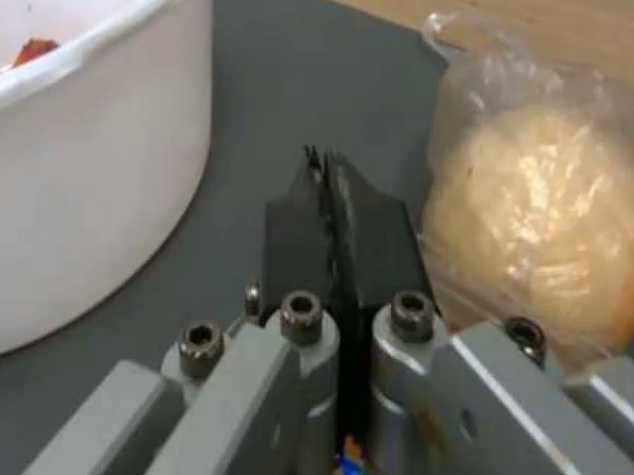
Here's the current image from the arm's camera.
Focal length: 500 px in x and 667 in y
Pixel column 168, row 308 is at a depth of 7.7 in.
From the viewpoint of this photo, pixel column 514, row 85 is 7.0 in away.
The z-distance from the camera to pixel column 126, row 439 is 2.7 in.
